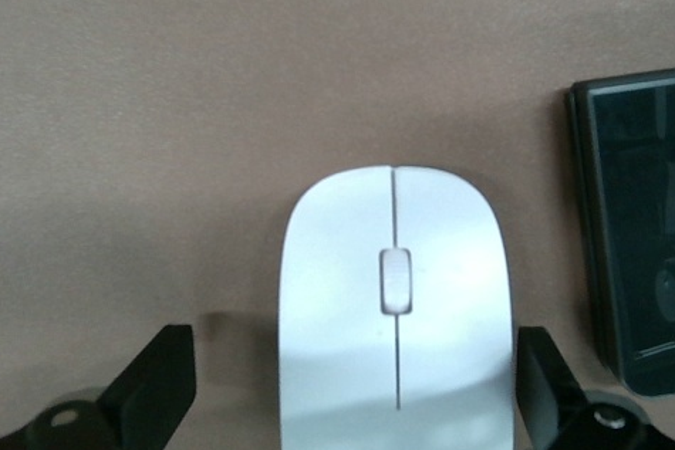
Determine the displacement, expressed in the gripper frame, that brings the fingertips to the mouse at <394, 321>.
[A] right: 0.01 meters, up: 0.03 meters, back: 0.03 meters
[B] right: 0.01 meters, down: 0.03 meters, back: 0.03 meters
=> [A] right: 0.01 meters, up: 0.03 meters, back: 0.03 meters
